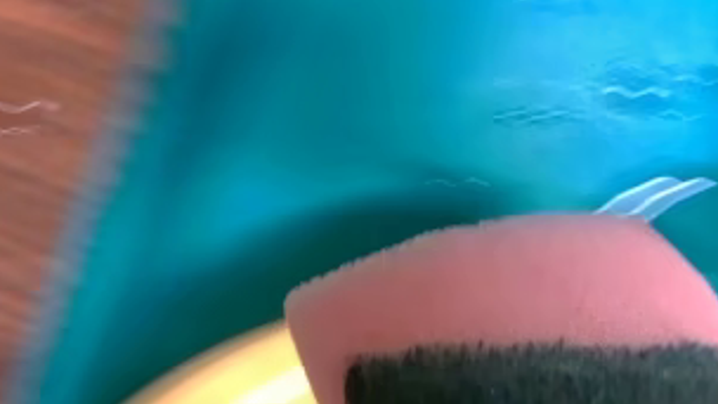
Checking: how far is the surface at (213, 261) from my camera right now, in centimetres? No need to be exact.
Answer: 15cm
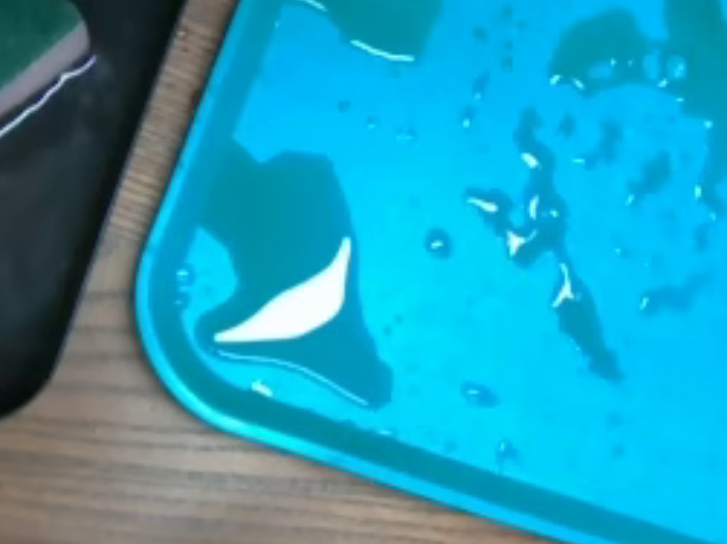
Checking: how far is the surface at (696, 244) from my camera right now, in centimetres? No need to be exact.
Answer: 38cm
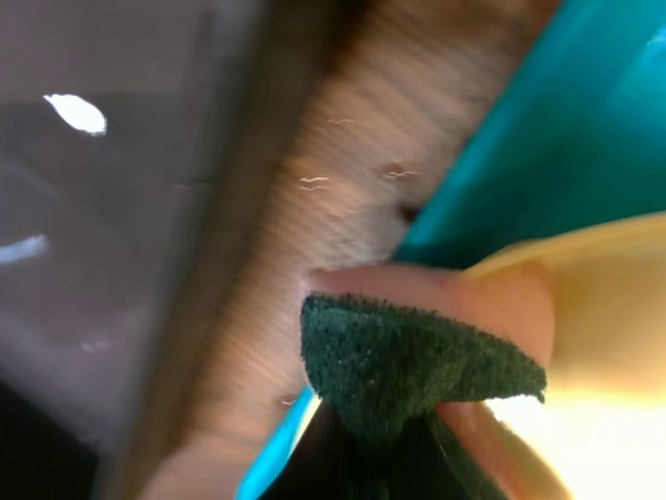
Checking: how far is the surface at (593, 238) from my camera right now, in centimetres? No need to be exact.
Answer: 8cm
